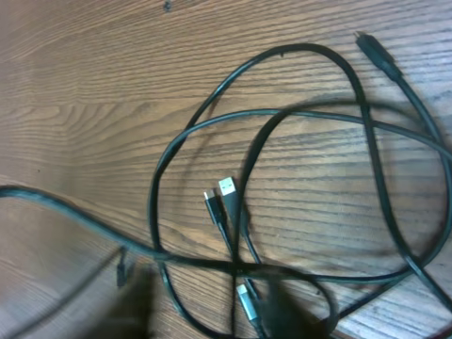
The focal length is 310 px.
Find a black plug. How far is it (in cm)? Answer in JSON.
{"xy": [373, 50], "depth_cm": 18.6}
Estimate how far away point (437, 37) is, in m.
0.168
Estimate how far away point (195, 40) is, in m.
0.270
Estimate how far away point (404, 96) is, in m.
0.180
